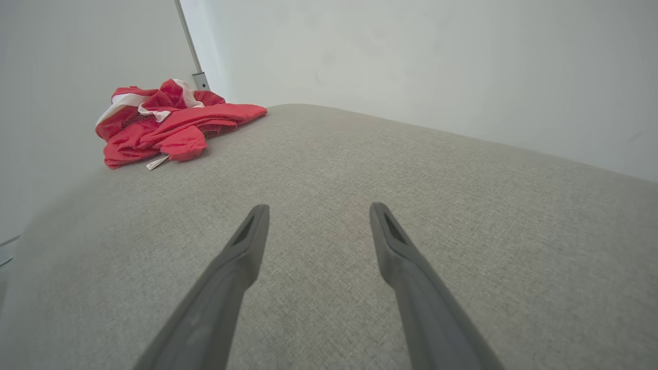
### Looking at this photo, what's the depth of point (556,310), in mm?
About 109 millimetres.

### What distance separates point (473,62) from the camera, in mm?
About 400 millimetres from the camera.

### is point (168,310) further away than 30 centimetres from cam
no

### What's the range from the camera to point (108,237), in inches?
About 8.2 inches from the camera.

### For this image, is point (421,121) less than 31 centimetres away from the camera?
no

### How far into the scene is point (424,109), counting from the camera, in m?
About 0.491 metres.

